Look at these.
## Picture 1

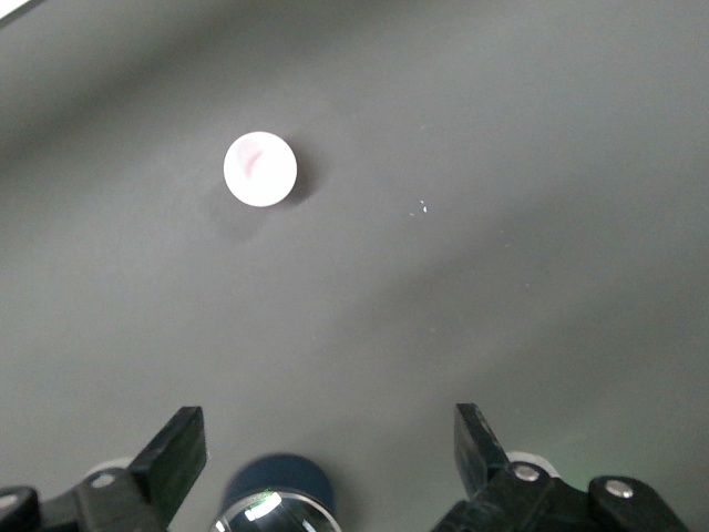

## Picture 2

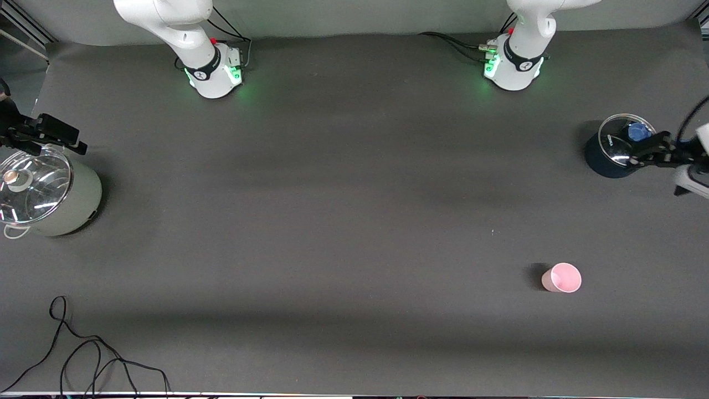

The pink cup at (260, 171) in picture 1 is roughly 0.08 m across.
